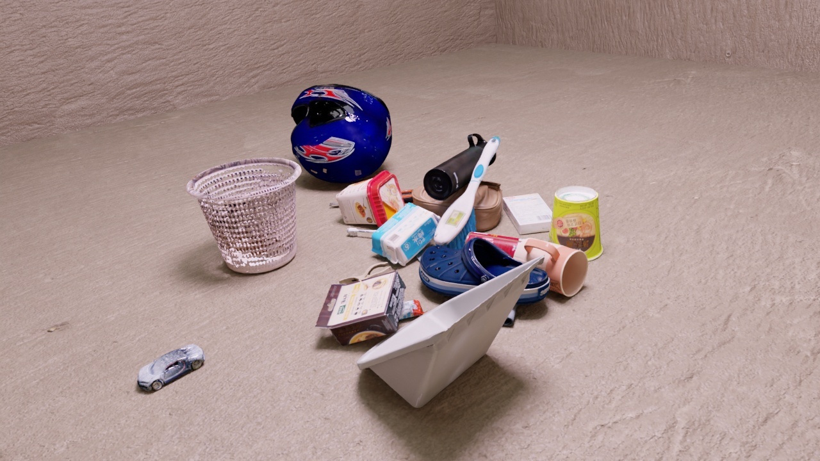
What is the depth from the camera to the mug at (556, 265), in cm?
103.1
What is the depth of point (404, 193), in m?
1.482
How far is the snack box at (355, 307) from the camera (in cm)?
97.1
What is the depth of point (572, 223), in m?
1.089
